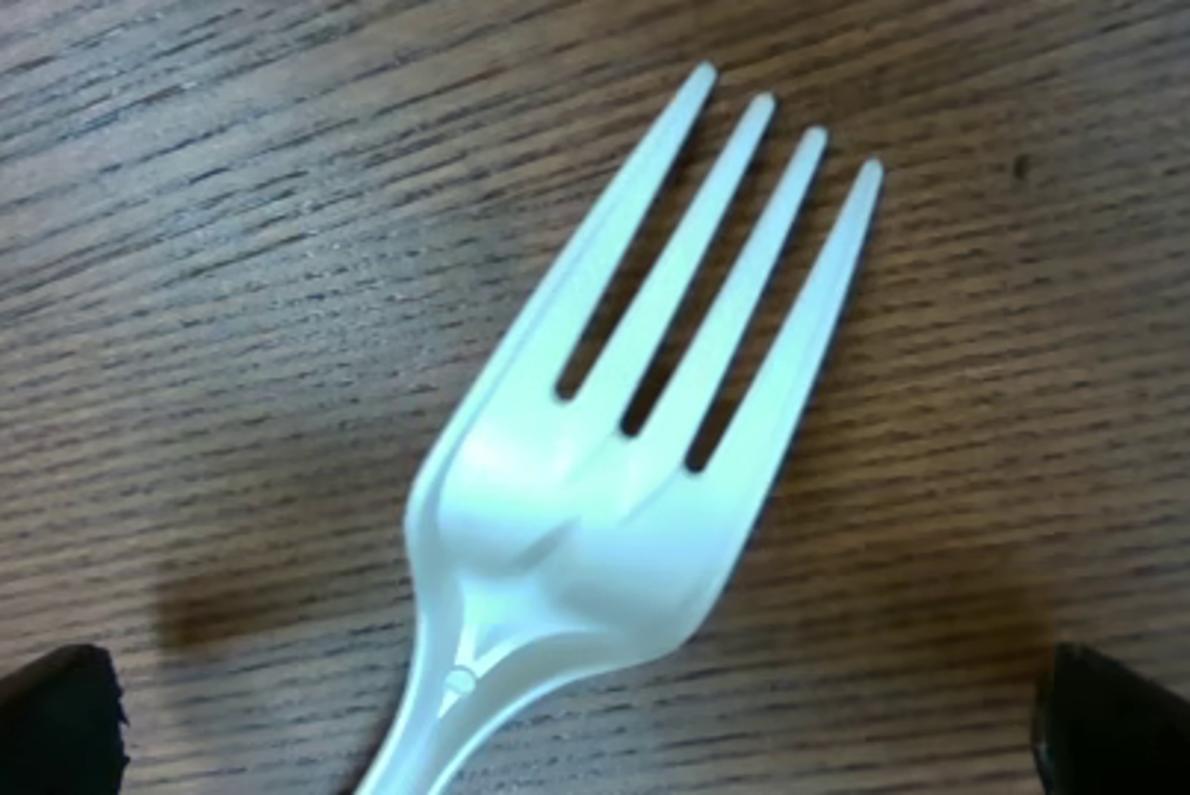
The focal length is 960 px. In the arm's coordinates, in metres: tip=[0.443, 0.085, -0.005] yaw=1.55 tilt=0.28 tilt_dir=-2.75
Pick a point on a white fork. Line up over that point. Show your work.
White fork: pixel (571, 539)
Going straight down, the gripper lands at: (580, 666)
Error right in the picture ≈ -0.001 m
Error up in the picture ≈ 0.015 m
Picture right, in the arm's axes = (cos(yaw), sin(yaw)) = (cos(1.55), sin(1.55)) = (0.021, 1.000)
Picture up, in the arm's axes = (-sin(yaw), cos(yaw)) = (-1.000, 0.021)
Move = error right × picture right + error up × picture up = -0.001 × (0.021, 1.000) + 0.015 × (-1.000, 0.021) = (-0.015, -0.001) m
Target = tip + move = (0.443, 0.085) + (-0.015, -0.001) = (0.428, 0.084) m
Length of the move = √((-0.015)² + (-0.001)²) = 0.015 m
Already lined up (within 0.02 m)? 0.015 < 0.02, so yes
